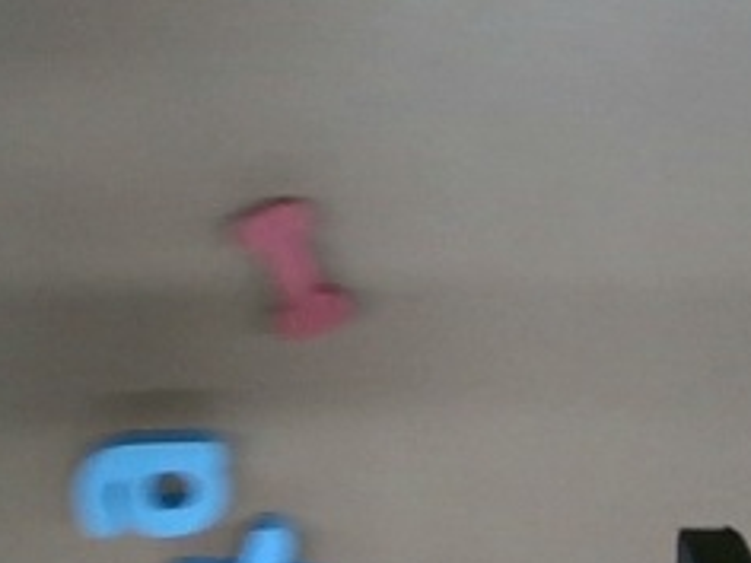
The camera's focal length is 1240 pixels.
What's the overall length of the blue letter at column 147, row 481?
about 3.6 cm
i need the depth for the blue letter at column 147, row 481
about 29.2 cm
